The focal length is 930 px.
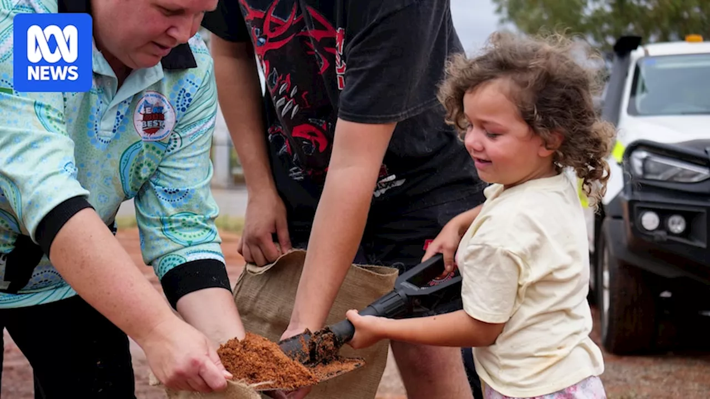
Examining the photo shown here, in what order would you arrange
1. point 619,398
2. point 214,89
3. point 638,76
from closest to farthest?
point 214,89
point 619,398
point 638,76

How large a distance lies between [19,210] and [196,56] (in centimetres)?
75

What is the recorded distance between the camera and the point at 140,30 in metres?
2.22

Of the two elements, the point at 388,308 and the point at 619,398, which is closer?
the point at 388,308

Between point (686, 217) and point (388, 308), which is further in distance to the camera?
point (686, 217)

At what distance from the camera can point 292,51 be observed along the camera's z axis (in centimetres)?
275

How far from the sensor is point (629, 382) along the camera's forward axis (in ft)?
17.0

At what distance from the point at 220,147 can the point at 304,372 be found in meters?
23.6

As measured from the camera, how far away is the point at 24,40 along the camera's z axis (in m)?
2.21

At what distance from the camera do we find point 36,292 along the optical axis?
8.54 ft

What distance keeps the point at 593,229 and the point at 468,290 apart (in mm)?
4842

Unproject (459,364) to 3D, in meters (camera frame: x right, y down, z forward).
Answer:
(0.32, 0.50, 2.84)

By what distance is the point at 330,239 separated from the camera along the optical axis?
7.88ft

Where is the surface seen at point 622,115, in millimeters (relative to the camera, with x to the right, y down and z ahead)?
(1818, -571, 6340)

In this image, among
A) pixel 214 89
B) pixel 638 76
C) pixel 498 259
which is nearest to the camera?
pixel 498 259

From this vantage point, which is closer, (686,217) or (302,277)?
(302,277)

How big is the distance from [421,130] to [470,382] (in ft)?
2.80

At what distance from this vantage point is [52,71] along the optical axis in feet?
7.59

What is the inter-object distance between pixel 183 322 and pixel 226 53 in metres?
1.19

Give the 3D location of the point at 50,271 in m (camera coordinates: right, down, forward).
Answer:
(-0.84, 0.20, 2.59)

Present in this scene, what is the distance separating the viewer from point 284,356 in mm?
2199

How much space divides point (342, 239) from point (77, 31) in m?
0.84

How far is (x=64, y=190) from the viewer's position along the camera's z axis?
6.76 feet
